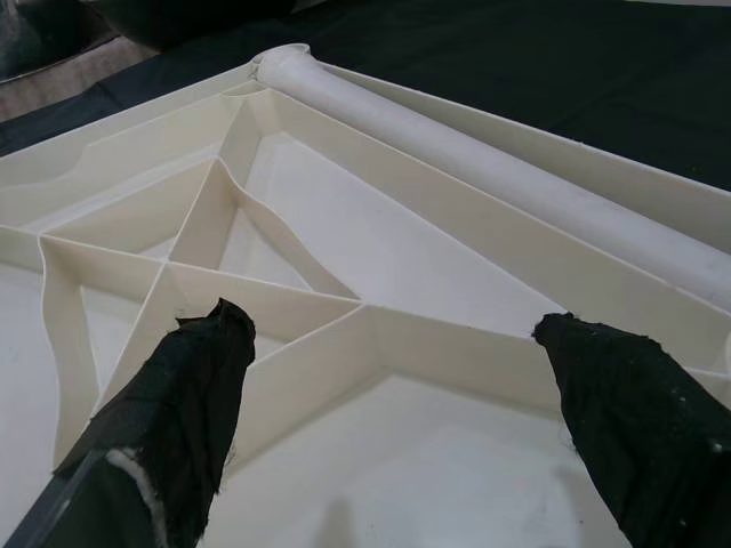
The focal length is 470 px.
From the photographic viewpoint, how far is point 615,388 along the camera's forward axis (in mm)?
75

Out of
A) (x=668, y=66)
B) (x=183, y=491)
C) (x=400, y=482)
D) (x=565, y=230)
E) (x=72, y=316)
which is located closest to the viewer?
(x=183, y=491)

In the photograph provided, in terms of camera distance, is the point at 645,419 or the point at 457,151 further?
the point at 457,151

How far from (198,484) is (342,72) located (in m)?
0.322

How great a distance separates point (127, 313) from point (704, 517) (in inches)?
8.97

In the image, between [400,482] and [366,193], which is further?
[366,193]

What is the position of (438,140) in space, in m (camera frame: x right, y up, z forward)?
(0.035, 0.068, 0.234)

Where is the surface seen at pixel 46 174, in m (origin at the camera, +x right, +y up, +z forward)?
(-0.236, 0.074, 0.338)

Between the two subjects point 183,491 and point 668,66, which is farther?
point 668,66

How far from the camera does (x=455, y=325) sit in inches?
5.67

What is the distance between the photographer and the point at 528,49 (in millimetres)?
385

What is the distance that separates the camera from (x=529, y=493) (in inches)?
5.03

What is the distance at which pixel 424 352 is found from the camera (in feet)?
0.513

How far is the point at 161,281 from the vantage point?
20.1 centimetres

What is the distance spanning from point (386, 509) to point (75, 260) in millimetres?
204

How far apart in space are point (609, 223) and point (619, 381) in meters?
0.113

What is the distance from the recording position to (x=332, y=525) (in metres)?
0.132

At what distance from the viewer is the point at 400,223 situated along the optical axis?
0.227 meters

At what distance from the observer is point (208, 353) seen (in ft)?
0.259

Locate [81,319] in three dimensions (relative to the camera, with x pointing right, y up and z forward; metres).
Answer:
(-0.138, -0.021, 0.223)

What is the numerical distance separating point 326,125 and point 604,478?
0.258 m

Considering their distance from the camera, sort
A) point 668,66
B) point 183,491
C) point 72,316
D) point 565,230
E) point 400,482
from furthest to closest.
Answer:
point 668,66 → point 72,316 → point 565,230 → point 400,482 → point 183,491

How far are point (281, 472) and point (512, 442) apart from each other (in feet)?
0.236
